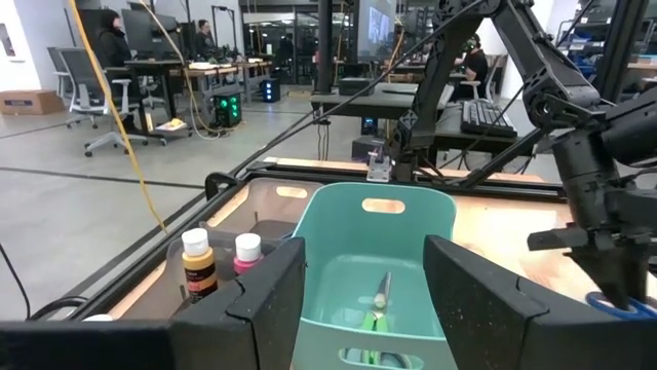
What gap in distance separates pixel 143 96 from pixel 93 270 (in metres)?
2.463

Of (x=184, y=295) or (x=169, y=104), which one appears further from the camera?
(x=169, y=104)

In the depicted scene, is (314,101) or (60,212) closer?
(314,101)

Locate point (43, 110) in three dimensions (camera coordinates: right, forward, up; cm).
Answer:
(-426.4, 486.9, 115.7)

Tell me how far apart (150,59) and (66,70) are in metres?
0.841

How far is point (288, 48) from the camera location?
5442 millimetres

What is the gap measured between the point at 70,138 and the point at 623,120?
5241mm

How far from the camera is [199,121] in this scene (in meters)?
4.516

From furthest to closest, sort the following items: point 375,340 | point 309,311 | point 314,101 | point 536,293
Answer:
point 314,101 > point 309,311 > point 375,340 > point 536,293

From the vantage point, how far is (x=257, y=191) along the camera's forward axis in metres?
0.625

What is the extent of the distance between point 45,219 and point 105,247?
27.11 inches

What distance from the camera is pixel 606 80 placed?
609 millimetres

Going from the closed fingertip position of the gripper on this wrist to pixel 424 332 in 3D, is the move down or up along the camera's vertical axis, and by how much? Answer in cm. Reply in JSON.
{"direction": "down", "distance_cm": 14.7}

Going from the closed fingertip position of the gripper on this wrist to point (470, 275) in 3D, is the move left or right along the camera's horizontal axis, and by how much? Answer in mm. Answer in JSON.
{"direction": "right", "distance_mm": 22}

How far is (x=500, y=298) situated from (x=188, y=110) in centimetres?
506.6

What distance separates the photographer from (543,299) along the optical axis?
6.3cm

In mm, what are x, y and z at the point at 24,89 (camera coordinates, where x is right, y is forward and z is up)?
(-4496, 4814, 1443)

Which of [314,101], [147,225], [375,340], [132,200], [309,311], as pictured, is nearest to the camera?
[375,340]

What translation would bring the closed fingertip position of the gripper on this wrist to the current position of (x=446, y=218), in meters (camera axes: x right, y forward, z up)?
(0.141, 0.327, -0.020)

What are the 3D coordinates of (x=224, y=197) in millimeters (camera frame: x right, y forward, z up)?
(-216, 670, -19)

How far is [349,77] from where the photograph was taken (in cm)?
121.3

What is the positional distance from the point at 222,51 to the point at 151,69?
1.402m

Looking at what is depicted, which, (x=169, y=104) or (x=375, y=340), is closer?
(x=375, y=340)

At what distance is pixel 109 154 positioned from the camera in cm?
357.2

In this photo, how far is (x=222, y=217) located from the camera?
614 millimetres

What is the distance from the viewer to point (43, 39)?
187.42 inches

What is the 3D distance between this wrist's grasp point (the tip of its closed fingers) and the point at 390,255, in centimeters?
40.6
